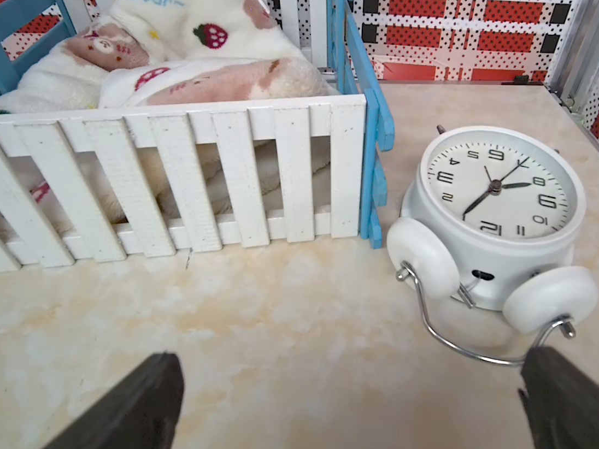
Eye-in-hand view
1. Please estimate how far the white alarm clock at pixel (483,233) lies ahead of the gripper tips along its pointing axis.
10.6 cm
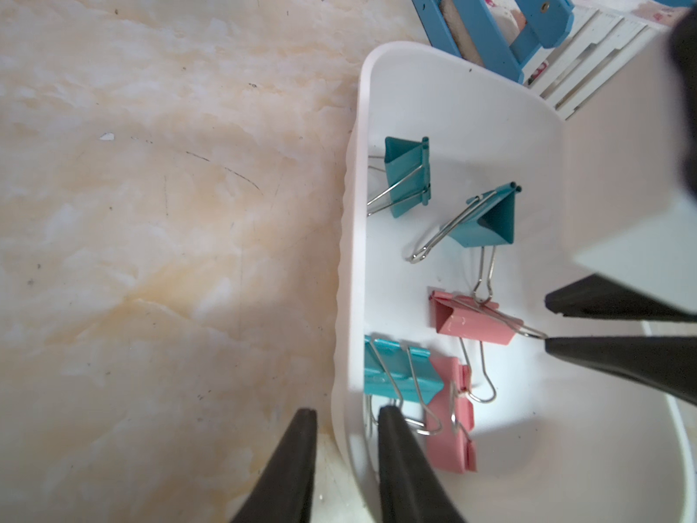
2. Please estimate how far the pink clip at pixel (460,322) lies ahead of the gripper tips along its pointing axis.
7.8 cm
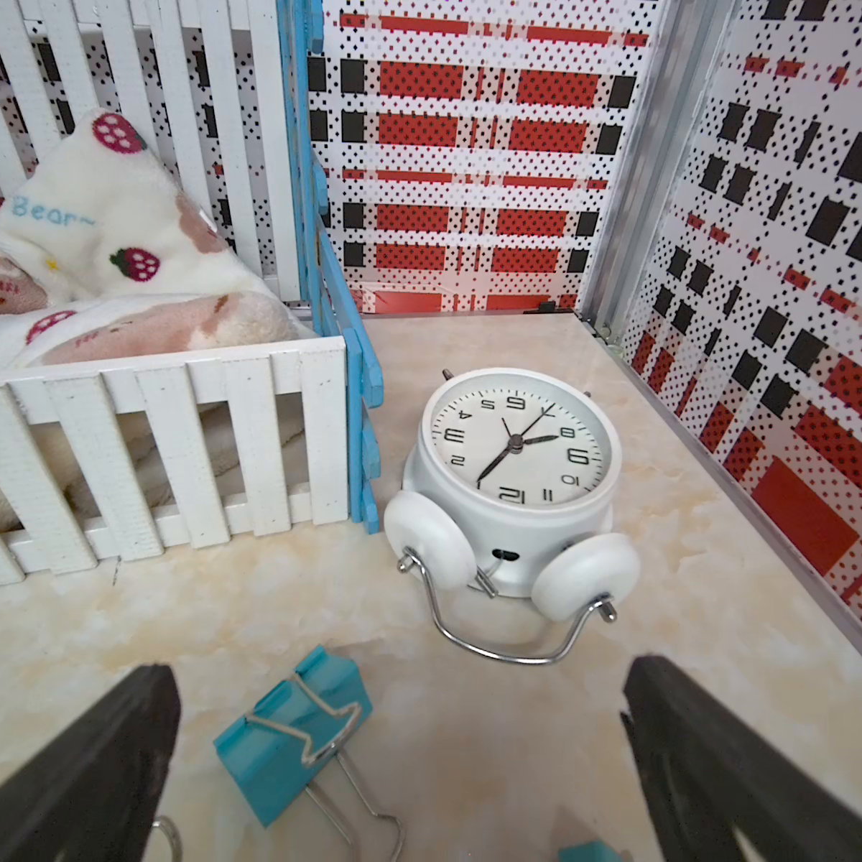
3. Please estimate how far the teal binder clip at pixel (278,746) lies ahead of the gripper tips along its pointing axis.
3.8 cm
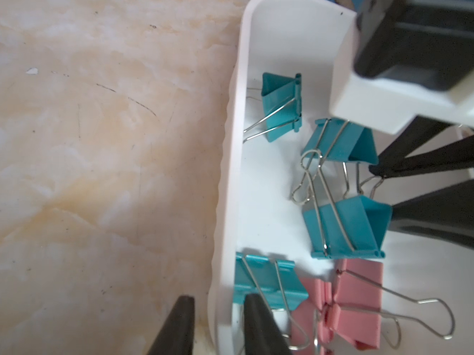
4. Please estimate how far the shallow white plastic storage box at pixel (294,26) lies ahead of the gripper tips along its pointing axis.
15.4 cm
